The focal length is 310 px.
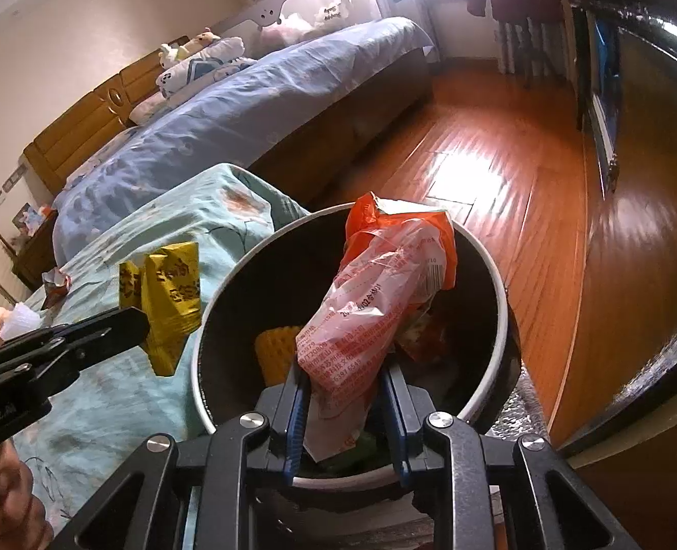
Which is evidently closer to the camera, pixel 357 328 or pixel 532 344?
pixel 357 328

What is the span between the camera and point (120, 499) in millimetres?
43

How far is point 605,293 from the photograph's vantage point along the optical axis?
0.943 ft

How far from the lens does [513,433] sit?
0.974 ft

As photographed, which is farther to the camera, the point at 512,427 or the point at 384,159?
the point at 384,159

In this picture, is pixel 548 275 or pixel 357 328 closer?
pixel 357 328

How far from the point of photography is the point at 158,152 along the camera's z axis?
599 millimetres

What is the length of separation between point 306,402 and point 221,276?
195 millimetres

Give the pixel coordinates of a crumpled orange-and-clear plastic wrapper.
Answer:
(386,298)

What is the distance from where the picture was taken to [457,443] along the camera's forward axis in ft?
0.216

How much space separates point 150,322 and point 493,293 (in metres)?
0.176

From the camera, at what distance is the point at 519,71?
1.508 m

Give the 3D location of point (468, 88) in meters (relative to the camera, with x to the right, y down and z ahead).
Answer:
(0.754, -1.089, 1.492)

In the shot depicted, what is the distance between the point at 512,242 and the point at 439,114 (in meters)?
0.919

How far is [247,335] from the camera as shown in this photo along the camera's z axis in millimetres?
240

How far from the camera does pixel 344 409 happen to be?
10.1 cm

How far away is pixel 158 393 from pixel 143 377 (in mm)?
21

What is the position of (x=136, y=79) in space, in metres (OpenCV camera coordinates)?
(-1.666, -1.622, 1.819)
